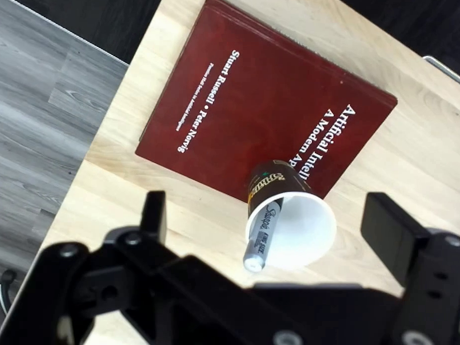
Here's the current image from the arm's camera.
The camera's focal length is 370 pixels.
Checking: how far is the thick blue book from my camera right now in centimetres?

I can't see the thick blue book here.

